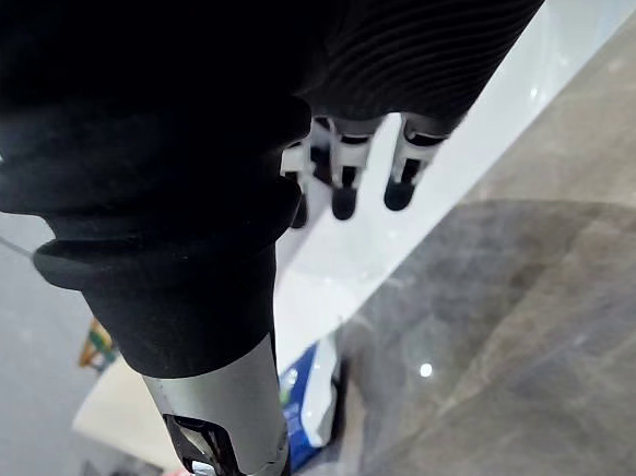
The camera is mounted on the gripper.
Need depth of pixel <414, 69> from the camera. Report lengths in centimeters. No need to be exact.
The camera is 7 cm from pixel <414, 69>.
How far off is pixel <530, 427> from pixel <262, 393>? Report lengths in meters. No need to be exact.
Estimated: 0.08 m.
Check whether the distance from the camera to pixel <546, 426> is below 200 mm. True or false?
true
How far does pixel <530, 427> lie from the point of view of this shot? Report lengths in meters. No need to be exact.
Somewhere near 0.10 m.
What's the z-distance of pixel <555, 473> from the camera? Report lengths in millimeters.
Approximately 90 mm.
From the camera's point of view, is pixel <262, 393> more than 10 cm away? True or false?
false
